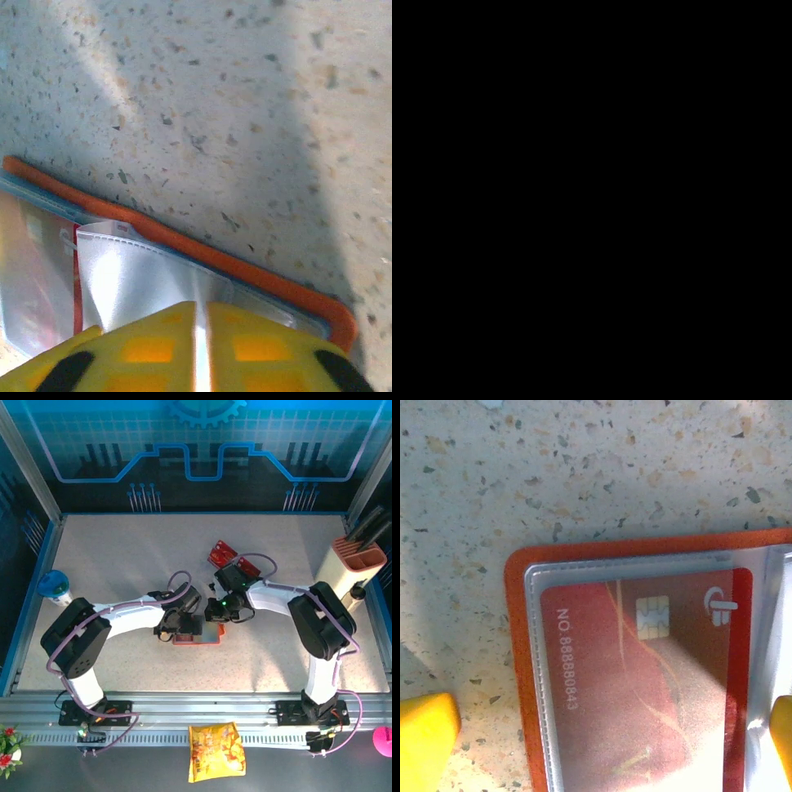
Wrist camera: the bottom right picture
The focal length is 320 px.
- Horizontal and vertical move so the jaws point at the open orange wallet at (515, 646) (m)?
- Roughly 0.027 meters left and 0.020 meters up.
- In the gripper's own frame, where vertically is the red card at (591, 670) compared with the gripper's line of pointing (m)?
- Looks like 0.017 meters up.
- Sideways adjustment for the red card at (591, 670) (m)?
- For the red card at (591, 670): 0.005 meters left.
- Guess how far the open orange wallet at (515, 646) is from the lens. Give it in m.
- Maybe 0.089 meters.
